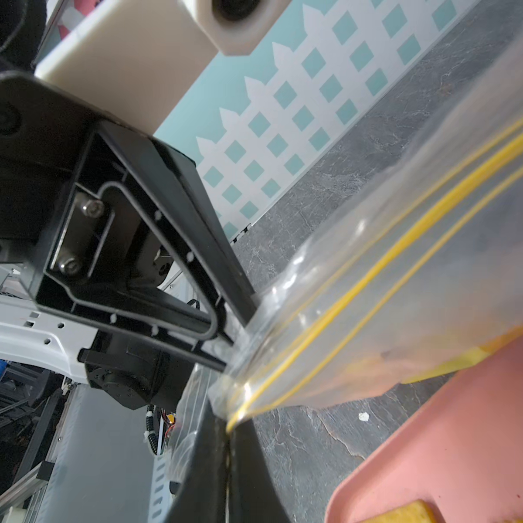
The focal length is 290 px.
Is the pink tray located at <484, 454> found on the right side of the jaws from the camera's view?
yes
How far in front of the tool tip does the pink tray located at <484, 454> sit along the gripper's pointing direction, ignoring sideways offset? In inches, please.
about 1.5 in
